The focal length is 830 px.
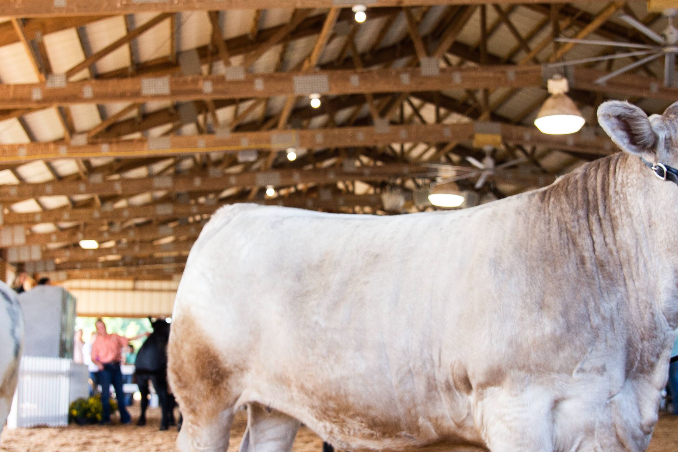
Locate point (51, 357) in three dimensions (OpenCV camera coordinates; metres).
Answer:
(-4.49, 2.06, 12.61)

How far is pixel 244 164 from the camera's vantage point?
73.0 feet

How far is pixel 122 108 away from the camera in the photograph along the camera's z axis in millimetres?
16380

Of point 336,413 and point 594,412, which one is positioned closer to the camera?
point 594,412

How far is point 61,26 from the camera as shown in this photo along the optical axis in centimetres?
1180

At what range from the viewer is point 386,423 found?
2767mm

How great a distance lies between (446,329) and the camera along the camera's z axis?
2623mm

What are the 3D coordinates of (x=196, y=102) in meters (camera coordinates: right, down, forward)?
(-2.97, -2.52, 17.27)

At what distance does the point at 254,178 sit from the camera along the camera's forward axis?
1995 centimetres

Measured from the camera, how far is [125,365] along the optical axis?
2449cm

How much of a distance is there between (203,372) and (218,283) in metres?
0.35

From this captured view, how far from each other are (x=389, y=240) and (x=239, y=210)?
838 millimetres

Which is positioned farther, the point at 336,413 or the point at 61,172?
the point at 61,172

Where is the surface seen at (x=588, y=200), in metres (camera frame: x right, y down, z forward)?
(0.78, -0.08, 2.68)

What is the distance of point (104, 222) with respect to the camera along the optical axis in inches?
1030

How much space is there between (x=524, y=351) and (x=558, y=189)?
0.60 m

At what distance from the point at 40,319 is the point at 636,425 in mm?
11859

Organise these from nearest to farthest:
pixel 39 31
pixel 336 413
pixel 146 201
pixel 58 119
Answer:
pixel 336 413 → pixel 39 31 → pixel 58 119 → pixel 146 201

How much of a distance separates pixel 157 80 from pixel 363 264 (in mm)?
10051

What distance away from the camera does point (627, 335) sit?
2.49 metres

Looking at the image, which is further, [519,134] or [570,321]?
[519,134]

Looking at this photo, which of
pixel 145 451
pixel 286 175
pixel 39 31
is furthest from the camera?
pixel 286 175

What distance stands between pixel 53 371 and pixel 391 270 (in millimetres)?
9933
